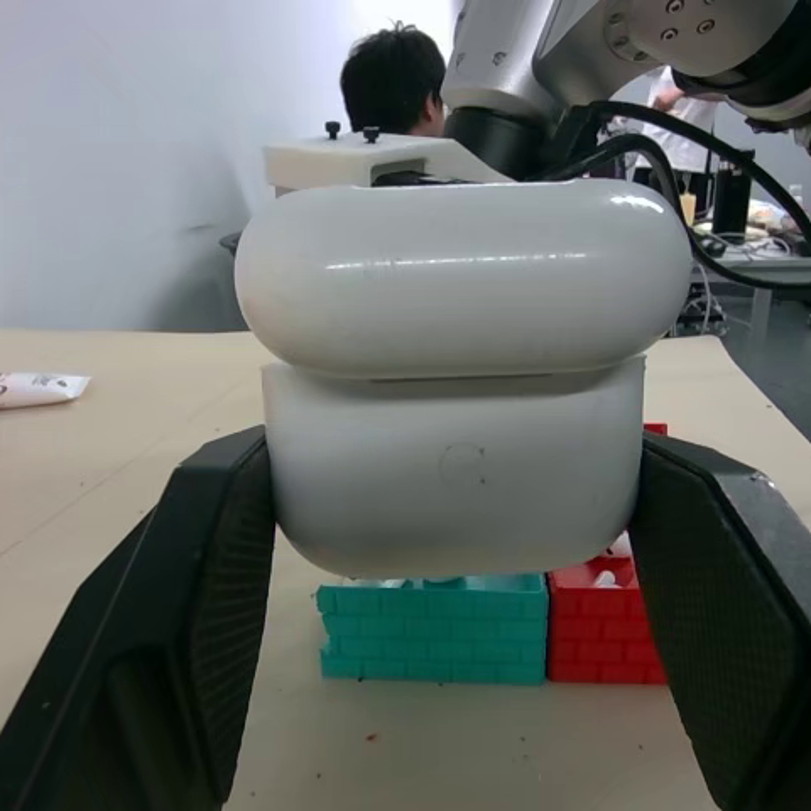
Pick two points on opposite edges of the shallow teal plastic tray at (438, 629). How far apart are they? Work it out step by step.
Real span: about 7.4 cm
Edges: (326, 629), (546, 629)
Apparent span = 546 - 326 = 220 px
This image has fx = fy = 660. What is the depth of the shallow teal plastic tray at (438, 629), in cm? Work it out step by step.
Depth = focal length * real span / apparent span = 660 * 7.4 / 220 = 22.2 cm
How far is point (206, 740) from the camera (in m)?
0.07
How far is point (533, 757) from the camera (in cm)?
20.1
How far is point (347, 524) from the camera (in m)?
0.09
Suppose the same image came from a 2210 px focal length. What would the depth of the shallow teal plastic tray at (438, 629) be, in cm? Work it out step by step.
Depth = focal length * real span / apparent span = 2210 * 7.4 / 220 = 74.3 cm
